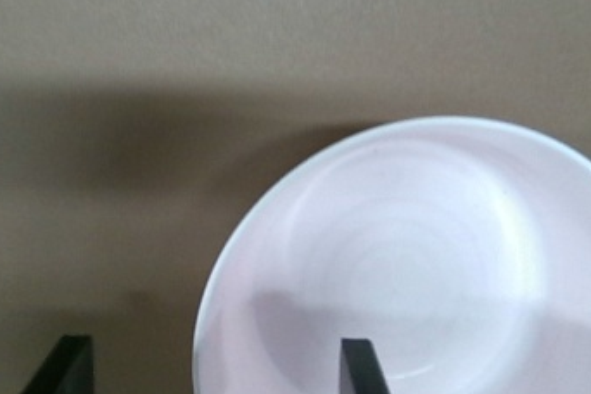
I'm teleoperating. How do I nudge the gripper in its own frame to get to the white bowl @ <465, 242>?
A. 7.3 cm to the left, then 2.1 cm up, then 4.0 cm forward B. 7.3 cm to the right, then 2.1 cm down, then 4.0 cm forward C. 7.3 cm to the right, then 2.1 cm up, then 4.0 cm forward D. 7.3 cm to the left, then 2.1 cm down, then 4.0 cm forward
C

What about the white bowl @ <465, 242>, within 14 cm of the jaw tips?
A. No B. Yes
B

